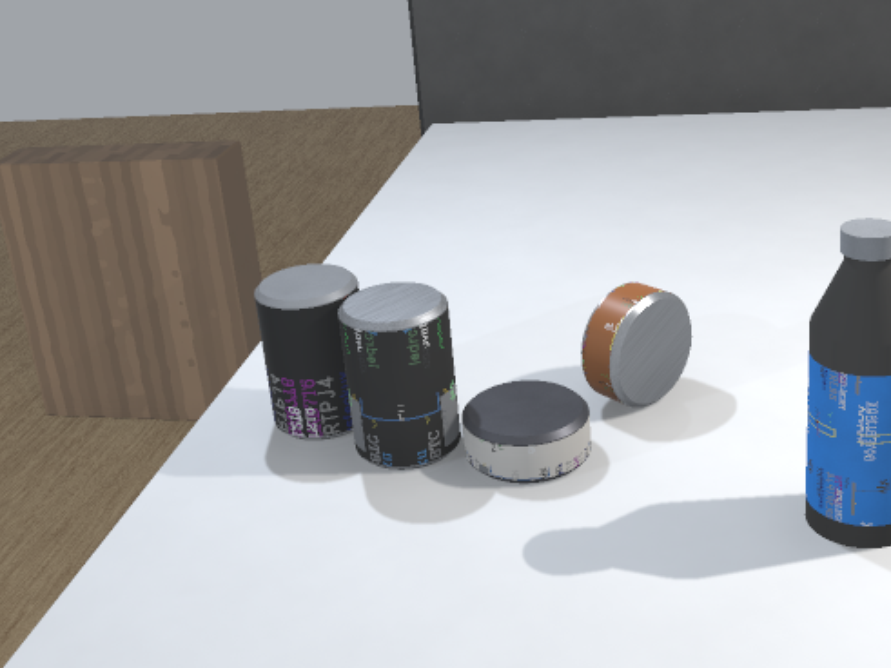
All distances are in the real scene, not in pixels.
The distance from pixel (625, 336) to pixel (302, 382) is 8.9 inches.
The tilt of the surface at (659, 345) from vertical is 0°.
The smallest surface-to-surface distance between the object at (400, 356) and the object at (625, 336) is 3.6 inches.
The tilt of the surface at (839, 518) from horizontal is 89°.
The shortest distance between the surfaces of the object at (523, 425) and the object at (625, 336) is 0.9 inches.
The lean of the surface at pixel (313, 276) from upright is 90°.
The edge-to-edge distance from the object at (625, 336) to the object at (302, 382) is 6.0 inches.
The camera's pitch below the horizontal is 25°.
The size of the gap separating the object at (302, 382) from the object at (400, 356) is 0.2 inches.
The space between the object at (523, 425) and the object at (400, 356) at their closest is 0.2 inches.
